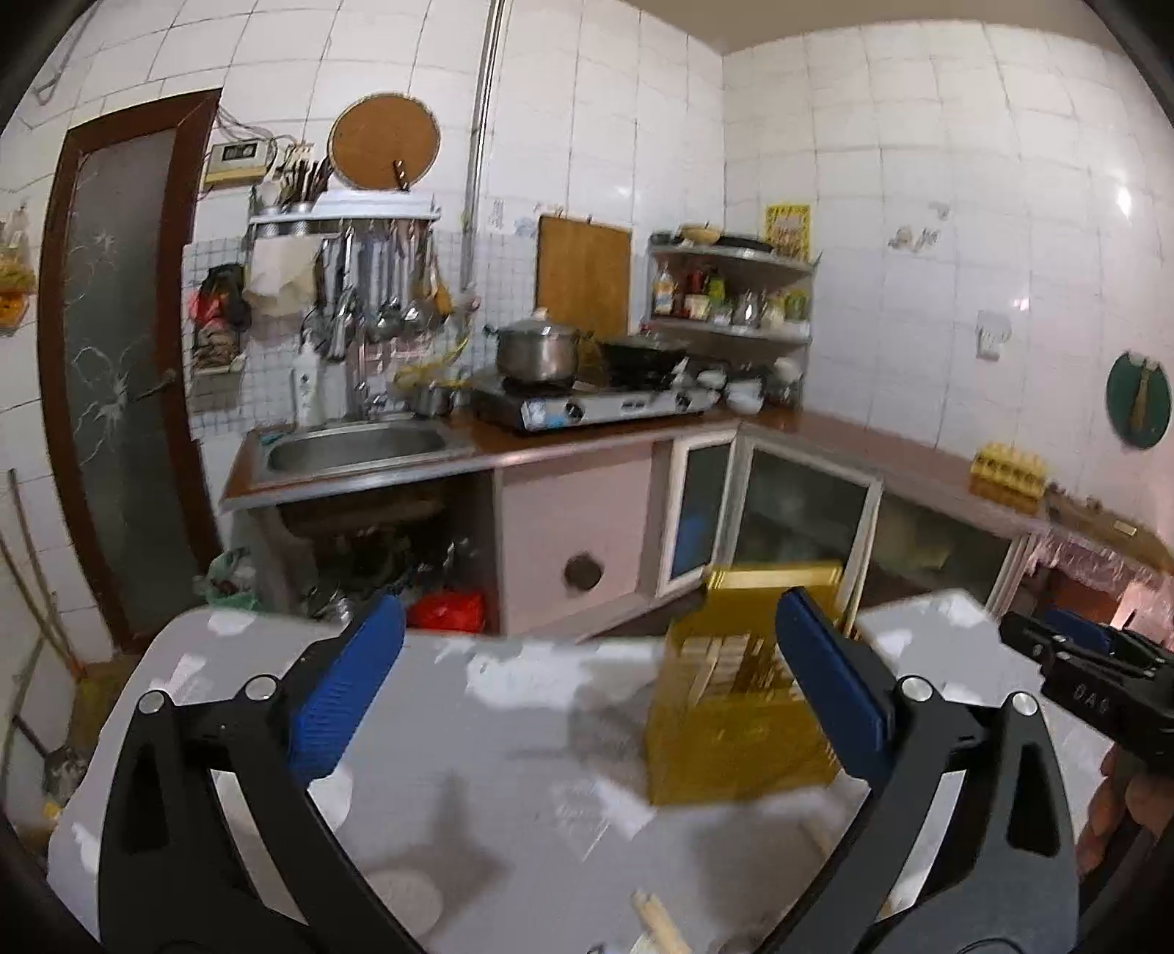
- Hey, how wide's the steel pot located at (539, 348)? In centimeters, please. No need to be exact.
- Looks like 23cm.
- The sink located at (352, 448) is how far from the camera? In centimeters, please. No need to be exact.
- Approximately 102cm.
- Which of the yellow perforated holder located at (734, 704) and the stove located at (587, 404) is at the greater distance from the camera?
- The stove sits farther back.
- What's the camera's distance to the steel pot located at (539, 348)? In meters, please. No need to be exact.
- 1.21m.
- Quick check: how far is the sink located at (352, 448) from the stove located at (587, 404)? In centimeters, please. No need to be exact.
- 62cm or so.
